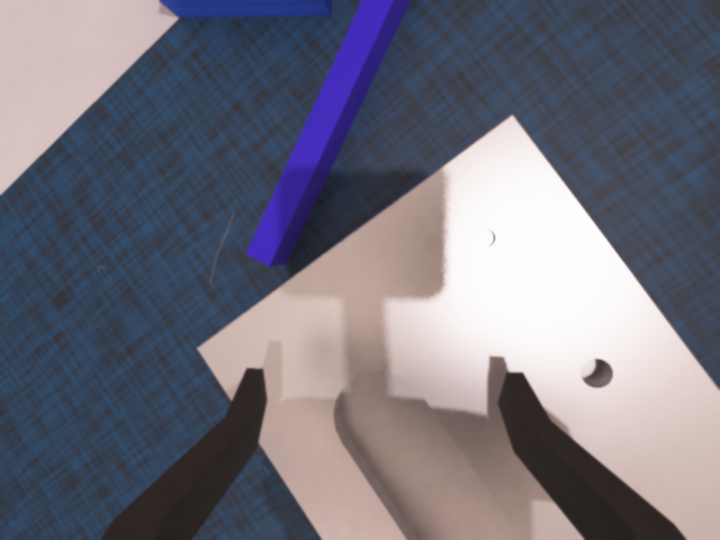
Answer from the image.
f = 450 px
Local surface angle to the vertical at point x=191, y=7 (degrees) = 0 deg
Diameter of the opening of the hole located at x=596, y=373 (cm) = 0.9 centimetres
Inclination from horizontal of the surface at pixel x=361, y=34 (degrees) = 0 deg
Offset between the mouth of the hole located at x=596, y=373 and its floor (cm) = 1.1 centimetres
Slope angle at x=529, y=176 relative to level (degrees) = 0 deg
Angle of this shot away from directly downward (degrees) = 12 deg
